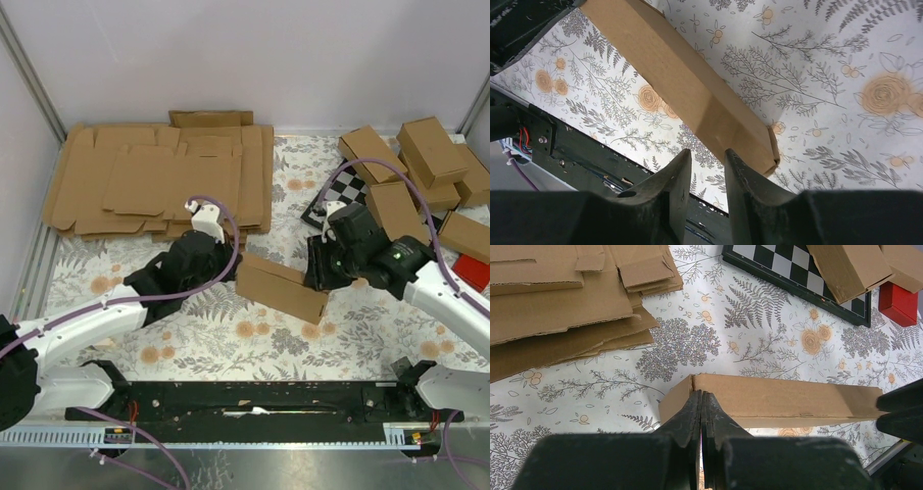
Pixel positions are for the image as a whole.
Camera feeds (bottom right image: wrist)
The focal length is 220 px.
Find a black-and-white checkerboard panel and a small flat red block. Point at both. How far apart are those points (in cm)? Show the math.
Black-and-white checkerboard panel: at (796, 271), depth ≈ 36.9 cm
Small flat red block: at (899, 303), depth ≈ 45.6 cm
Gap in the image plane ≈ 25.3 cm
Depth gap = 45.6 - 36.9 = 8.7 cm
Total distance = √(gap in the image plane² + depth gap²) = √(25.3² + 8.7²) = 26.8 cm
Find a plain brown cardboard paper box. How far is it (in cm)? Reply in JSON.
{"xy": [776, 401], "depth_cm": 16.9}
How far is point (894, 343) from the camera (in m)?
0.468
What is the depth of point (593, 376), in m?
0.249
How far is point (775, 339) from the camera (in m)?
0.352
